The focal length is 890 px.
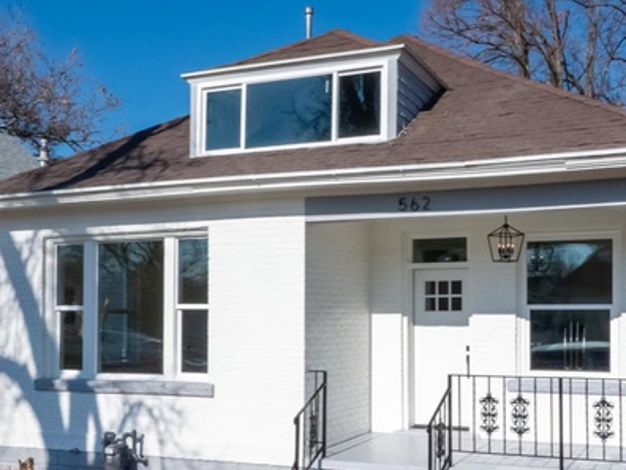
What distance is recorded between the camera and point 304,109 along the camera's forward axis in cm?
1042

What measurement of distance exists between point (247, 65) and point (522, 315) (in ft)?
14.2

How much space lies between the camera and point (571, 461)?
28.8ft

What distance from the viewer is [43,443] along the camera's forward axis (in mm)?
10698

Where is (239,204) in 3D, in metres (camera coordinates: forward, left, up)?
(9.80, 0.80, 0.33)

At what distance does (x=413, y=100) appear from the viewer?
10.4 metres

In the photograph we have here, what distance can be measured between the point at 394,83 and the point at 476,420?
12.9 ft

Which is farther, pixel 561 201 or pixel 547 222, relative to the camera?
pixel 547 222

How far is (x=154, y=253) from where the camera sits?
10427mm

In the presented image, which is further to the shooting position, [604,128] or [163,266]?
[163,266]

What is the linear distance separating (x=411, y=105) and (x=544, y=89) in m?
1.52

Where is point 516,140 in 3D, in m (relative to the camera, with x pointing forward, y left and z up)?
(8.75, -2.00, 0.94)

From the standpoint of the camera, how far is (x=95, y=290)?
10640 millimetres

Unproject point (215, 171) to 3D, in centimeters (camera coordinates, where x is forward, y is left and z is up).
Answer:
(996, 107, 70)

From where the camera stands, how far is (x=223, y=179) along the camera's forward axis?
9.42m

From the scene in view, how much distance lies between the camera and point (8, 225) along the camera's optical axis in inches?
438

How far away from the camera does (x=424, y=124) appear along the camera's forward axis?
10057 millimetres

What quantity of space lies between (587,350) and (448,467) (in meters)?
2.26

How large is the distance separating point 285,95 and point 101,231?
267 cm

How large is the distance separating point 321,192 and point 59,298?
3.73m
